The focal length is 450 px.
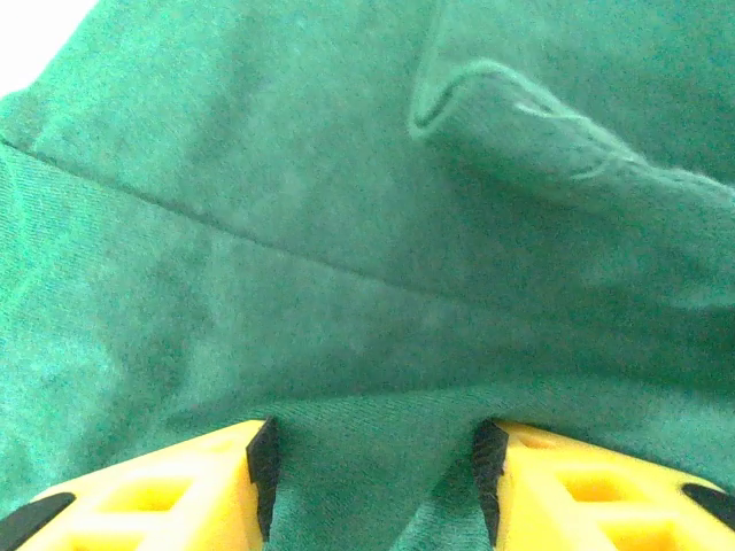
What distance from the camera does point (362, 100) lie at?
0.101m

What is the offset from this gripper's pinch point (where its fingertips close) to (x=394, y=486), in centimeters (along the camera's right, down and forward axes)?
(0.4, 1.0, 0.1)

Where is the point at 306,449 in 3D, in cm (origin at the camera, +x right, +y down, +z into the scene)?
(-1.3, 3.8, 9.7)

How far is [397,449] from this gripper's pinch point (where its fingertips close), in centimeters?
0.5

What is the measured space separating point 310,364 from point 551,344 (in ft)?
0.168

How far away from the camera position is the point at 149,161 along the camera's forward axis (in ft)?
0.347

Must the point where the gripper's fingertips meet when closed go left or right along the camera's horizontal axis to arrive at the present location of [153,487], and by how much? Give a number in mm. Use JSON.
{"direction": "left", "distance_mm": 36}

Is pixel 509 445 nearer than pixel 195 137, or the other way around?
pixel 509 445

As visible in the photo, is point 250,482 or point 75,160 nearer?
point 250,482

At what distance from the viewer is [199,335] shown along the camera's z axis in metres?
0.104

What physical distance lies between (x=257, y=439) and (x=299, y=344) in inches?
0.92

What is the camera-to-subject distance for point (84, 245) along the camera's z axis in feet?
0.349

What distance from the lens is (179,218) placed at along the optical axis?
0.104 meters

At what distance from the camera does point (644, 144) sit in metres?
0.091

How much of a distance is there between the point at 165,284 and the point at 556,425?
89 millimetres

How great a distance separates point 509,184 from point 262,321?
0.061 m

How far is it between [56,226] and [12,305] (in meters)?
0.022

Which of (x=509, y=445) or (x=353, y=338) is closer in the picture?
(x=509, y=445)

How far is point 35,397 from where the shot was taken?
10.7cm

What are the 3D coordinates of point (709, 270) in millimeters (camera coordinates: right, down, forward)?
(65, -1, 85)

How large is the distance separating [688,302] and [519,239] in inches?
1.34

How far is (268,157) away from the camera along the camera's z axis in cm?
10.2

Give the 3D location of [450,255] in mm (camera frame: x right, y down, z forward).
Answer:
(18, -4, 97)

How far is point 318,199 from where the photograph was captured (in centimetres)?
10.0
